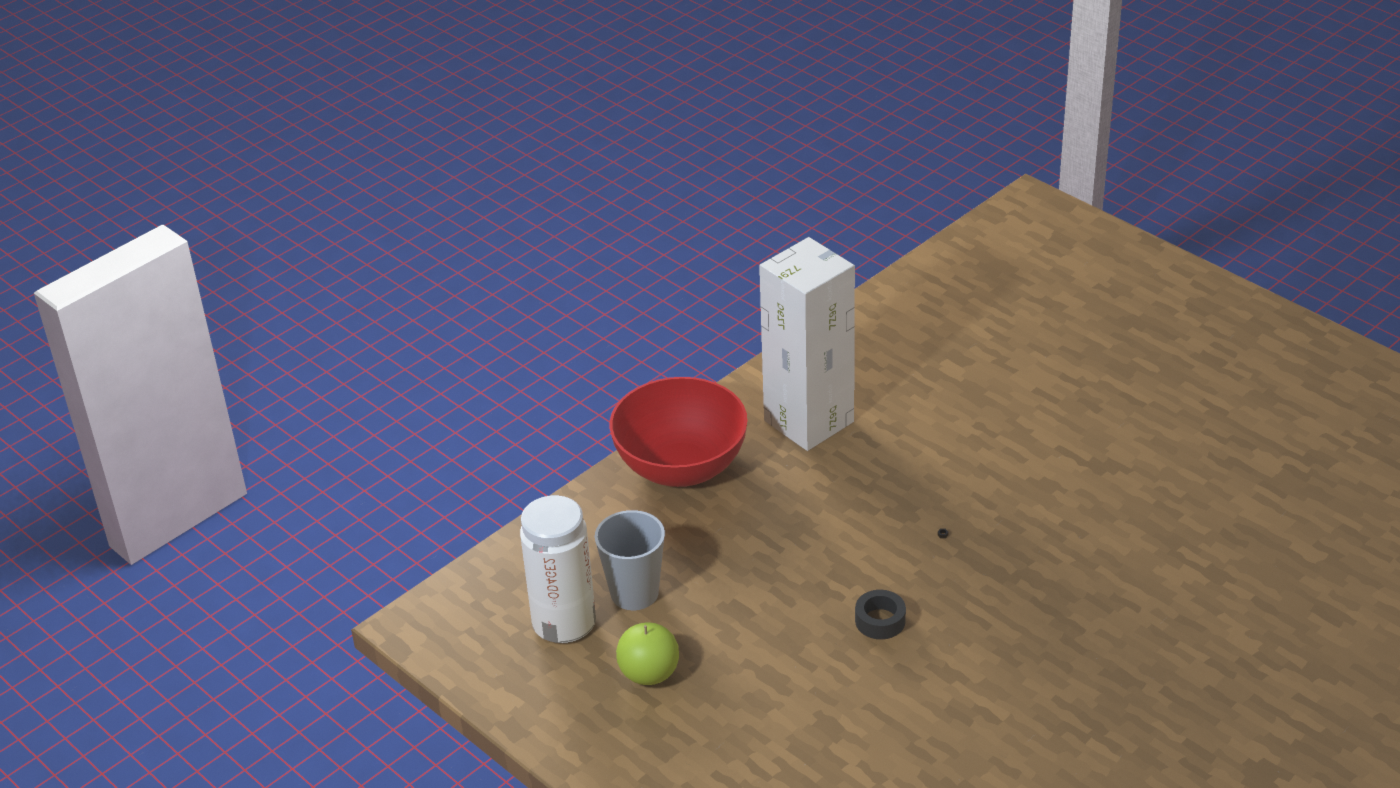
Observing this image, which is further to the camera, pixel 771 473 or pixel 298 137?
pixel 298 137

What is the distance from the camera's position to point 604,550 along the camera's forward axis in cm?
212.4

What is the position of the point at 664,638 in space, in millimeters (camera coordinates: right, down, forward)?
(-33, 230, 2074)

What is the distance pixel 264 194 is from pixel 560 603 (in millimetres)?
2485

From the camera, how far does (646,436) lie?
2.353 meters

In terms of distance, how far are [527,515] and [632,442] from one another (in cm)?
28.8

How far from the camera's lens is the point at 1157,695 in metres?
2.061

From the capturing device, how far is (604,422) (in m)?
3.823

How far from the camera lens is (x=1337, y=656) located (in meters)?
2.089

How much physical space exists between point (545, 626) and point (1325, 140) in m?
2.756

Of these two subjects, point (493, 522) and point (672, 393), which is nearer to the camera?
point (672, 393)

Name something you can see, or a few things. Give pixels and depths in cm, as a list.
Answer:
- cup (631, 557): 211.5 cm
- box (808, 342): 224.9 cm

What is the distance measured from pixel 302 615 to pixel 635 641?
1.541 m

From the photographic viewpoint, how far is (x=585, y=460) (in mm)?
3750

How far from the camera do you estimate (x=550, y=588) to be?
82.24 inches

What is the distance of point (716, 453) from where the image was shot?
233.7 centimetres

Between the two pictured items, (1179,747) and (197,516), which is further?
(197,516)

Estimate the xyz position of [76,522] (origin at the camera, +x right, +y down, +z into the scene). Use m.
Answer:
(-1.043, 0.215, 3.684)
